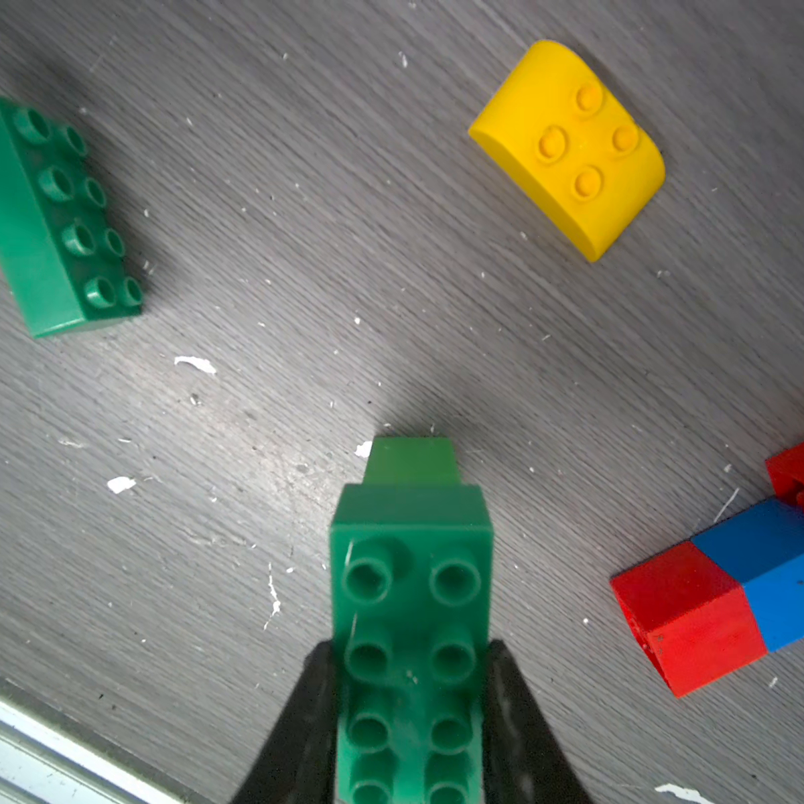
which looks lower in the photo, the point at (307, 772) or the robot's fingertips The point at (307, 772).
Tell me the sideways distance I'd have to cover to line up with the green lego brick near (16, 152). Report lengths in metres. Left by 0.12 metres.
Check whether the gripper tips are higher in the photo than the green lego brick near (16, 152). No.
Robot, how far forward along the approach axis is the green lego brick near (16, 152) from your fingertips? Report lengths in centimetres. About 8 centimetres.
